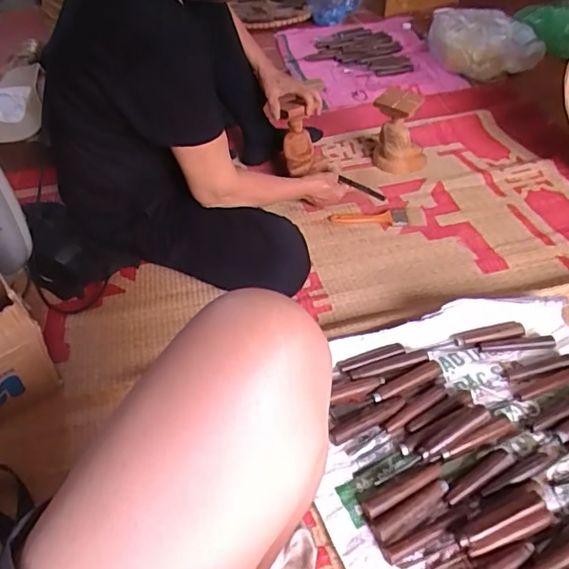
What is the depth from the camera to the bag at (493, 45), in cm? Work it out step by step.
Opposite edges: (427, 45), (545, 45)
Physical size parallel to the image plane ≈ 35.7 cm
Size in pixels = 545 − 427 = 118 px
Focal length ≈ 490 px
Depth = focal length × physical size / size in pixels = 490 × 35.7 / 118 = 148.2 cm
